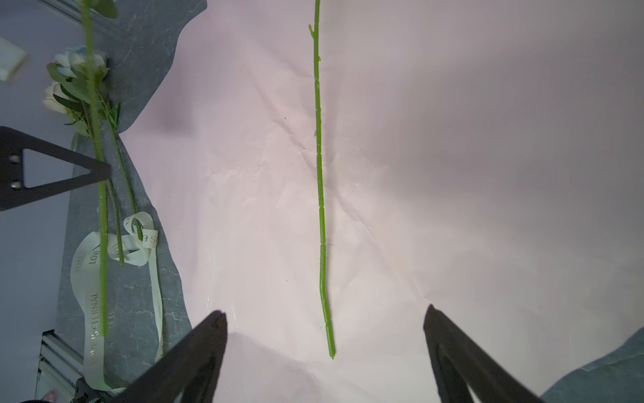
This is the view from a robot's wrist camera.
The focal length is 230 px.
- distance from fingertips to the cream ribbon near <139, 251>: 410mm.
